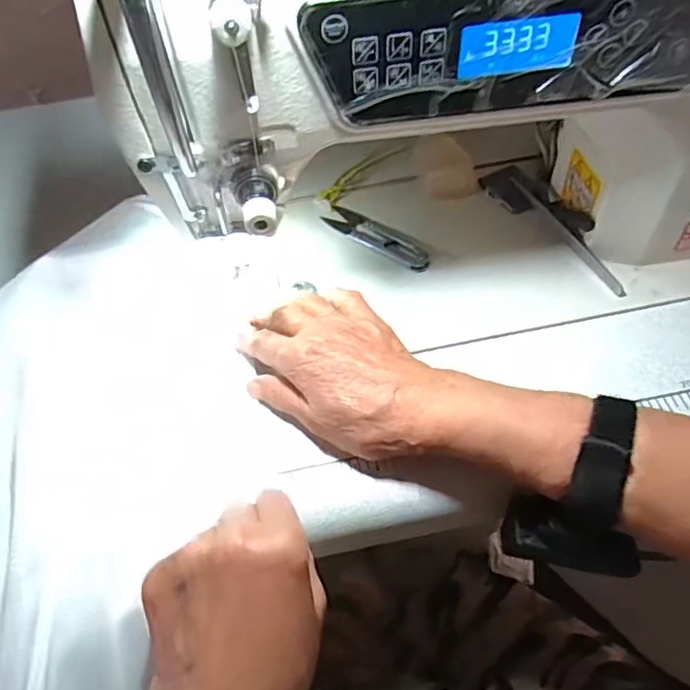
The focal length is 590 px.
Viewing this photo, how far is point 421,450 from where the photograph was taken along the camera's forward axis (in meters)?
0.319

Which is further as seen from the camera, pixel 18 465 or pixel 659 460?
pixel 18 465

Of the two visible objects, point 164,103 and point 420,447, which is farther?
point 420,447

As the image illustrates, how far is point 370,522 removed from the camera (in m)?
0.339

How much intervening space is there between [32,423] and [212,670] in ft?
0.528

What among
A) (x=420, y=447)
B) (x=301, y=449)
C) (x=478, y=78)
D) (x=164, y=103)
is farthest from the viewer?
(x=301, y=449)

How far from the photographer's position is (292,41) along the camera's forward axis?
264 mm

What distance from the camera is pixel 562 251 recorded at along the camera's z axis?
42.8 centimetres

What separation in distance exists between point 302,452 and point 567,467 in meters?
0.151

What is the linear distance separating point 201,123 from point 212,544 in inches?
7.88

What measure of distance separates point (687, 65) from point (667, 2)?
0.122ft

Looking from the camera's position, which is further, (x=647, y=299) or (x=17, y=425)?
(x=647, y=299)

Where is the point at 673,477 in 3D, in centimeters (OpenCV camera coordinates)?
(14.9, 6.0, 26.7)

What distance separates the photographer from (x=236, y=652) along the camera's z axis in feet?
0.786

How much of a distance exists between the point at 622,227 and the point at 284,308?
23.7 cm

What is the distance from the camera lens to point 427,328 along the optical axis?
0.419 metres

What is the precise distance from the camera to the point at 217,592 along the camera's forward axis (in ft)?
0.805

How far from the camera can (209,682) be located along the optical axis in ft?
0.775

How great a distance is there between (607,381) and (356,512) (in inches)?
7.09

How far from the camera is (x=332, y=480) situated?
0.343 m

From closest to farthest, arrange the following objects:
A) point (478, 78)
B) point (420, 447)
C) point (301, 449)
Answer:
point (478, 78) → point (420, 447) → point (301, 449)

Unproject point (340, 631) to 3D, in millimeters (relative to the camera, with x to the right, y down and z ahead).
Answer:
(-5, 319, 654)

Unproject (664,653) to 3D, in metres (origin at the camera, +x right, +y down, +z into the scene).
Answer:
(0.319, 0.308, 0.586)
